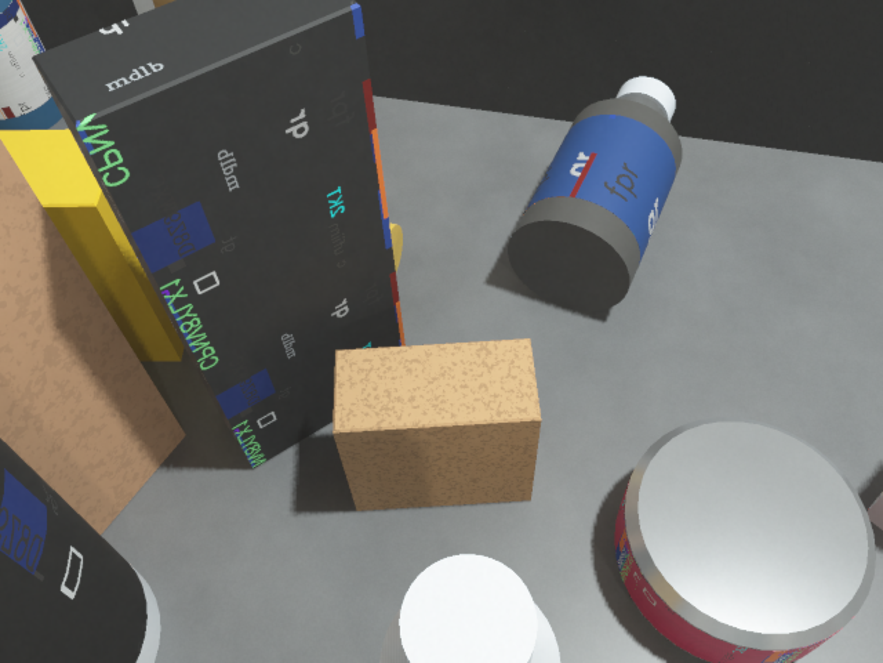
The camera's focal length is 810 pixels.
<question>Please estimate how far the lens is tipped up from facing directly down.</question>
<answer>approx. 35 degrees</answer>
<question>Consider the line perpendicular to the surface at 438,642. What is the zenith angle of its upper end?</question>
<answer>approx. 0 degrees</answer>
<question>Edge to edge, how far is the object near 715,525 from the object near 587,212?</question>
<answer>approx. 6.9 cm</answer>
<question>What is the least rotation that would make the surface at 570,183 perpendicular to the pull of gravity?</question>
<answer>approx. 20 degrees</answer>
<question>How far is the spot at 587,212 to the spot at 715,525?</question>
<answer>approx. 13.5 cm</answer>
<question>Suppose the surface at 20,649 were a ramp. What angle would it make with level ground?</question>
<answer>approx. 90 degrees</answer>
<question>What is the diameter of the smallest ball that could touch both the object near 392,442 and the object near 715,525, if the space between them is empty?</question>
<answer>approx. 3.4 cm</answer>
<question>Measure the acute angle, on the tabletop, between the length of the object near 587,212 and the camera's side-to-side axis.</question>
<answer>approx. 65 degrees</answer>
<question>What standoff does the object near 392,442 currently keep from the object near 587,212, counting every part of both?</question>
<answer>approx. 6.7 cm</answer>
